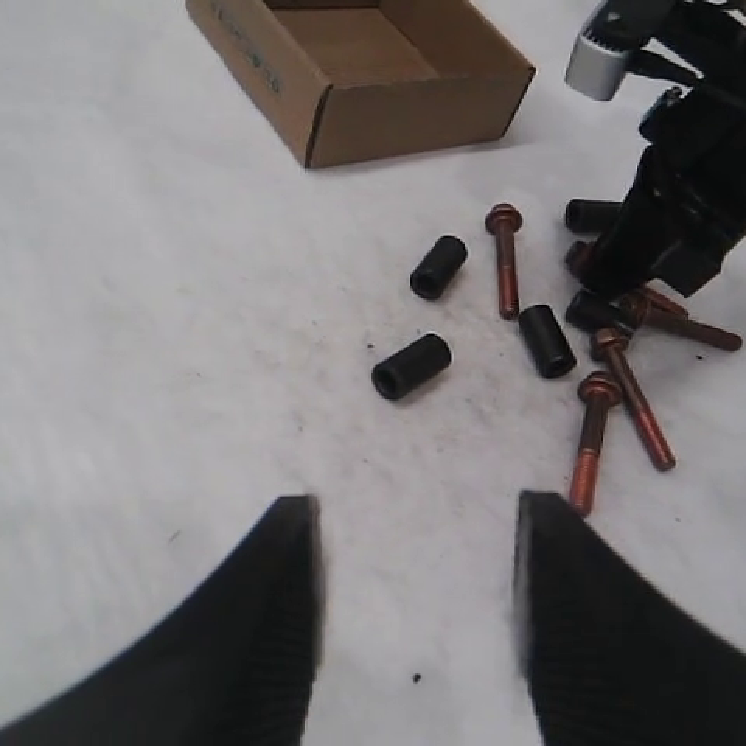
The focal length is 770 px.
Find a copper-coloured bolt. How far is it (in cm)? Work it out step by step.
Pixel: (608, 345)
Edge pixels: (602, 329), (658, 469)
Apparent span = sqrt((658 - 602)^2 + (469 - 329)^2) = 151 px
Physical span ≈ 7.4 cm
Depth = focal length * physical span / apparent span = 770 * 7.4 / 151 = 37.7 cm
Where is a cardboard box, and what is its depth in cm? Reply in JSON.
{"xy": [381, 97], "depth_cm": 39.9}
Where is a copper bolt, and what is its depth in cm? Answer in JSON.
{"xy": [599, 389], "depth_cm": 35.7}
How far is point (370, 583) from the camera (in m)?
0.271
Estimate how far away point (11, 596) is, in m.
0.233
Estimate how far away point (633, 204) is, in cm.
36.5
